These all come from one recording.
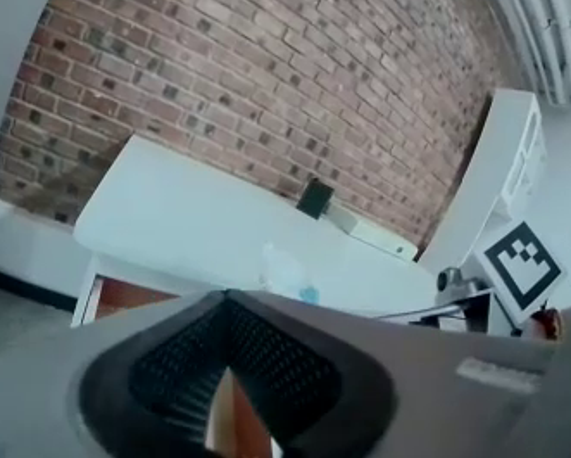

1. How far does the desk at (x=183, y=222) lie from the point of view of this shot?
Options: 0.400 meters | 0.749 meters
0.400 meters
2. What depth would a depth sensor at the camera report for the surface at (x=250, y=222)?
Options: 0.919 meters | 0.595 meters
0.595 meters
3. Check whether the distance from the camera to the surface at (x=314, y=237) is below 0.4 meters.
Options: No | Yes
No
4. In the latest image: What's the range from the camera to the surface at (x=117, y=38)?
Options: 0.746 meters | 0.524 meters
0.524 meters
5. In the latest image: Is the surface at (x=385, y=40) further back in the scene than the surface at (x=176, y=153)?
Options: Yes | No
Yes
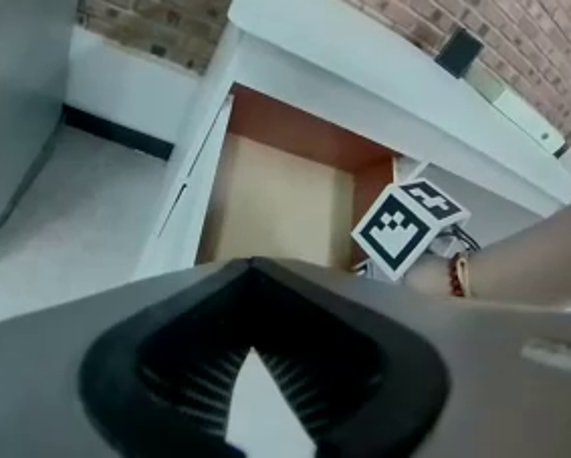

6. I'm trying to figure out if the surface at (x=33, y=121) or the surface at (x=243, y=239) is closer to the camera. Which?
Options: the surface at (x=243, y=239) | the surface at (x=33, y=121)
the surface at (x=243, y=239)
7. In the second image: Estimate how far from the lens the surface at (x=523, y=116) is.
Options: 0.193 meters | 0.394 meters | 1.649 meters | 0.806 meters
0.806 meters
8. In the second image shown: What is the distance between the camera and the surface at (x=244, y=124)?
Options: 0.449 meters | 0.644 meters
0.449 meters
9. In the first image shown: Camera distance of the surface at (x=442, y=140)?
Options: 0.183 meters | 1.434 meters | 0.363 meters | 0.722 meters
1.434 meters
